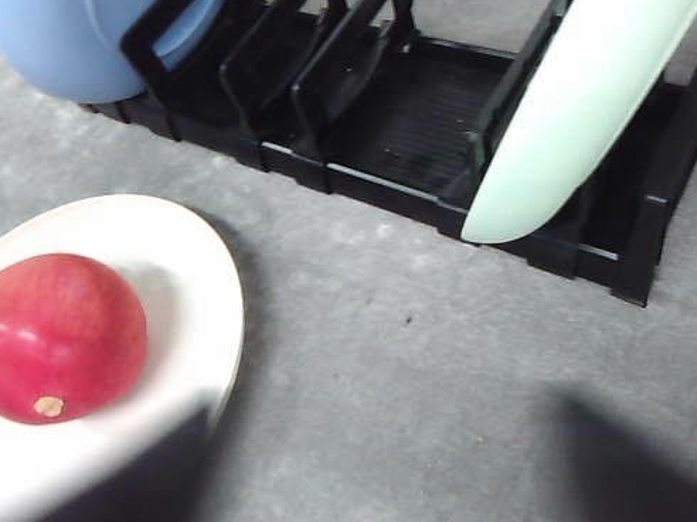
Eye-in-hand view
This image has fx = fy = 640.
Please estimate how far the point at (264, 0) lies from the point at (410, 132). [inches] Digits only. 6.3
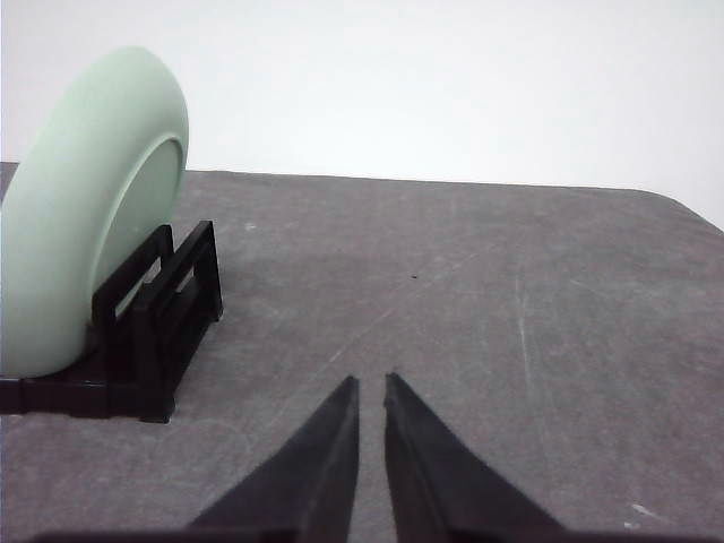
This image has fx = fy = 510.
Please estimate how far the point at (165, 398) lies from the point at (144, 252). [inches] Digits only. 3.4
